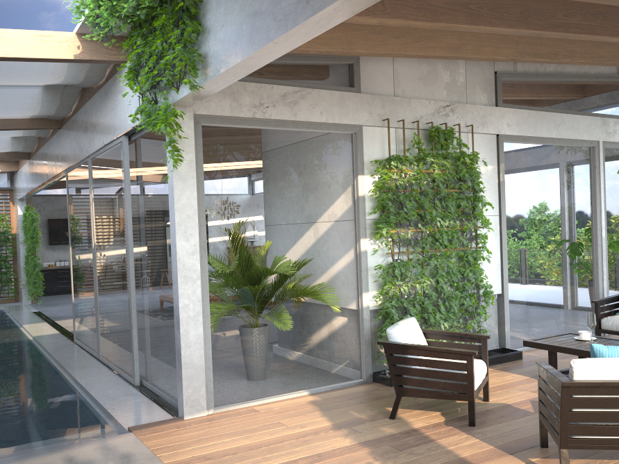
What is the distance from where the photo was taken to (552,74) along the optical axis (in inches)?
311

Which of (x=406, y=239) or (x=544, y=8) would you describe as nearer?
(x=544, y=8)

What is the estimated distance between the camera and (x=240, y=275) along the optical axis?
5.66m

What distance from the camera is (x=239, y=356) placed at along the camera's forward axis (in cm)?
564

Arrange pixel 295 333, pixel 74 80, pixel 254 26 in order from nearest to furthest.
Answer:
pixel 254 26, pixel 295 333, pixel 74 80

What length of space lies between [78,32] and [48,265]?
45.3 ft

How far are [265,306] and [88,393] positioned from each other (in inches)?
91.6

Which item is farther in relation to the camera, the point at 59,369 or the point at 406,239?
the point at 59,369

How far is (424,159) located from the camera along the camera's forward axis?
658cm

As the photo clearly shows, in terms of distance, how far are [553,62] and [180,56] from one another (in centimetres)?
473

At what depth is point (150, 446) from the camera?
15.3ft

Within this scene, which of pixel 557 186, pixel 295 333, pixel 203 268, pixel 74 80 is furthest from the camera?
pixel 557 186

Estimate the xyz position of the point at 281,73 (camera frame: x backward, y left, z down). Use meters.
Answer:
(-5.93, 0.27, -1.52)

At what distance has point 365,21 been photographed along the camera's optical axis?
15.7ft

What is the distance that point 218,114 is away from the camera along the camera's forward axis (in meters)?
5.53

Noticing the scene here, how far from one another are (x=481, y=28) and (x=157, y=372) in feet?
14.8

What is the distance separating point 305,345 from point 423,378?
1.39 metres

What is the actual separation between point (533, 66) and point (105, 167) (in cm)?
543

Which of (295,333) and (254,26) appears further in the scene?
(295,333)

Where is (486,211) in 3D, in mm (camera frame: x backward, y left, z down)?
(-7267, -2094, -242)

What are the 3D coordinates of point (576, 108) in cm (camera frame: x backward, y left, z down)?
(-819, -354, -165)

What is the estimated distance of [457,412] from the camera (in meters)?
5.17

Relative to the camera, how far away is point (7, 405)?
637cm
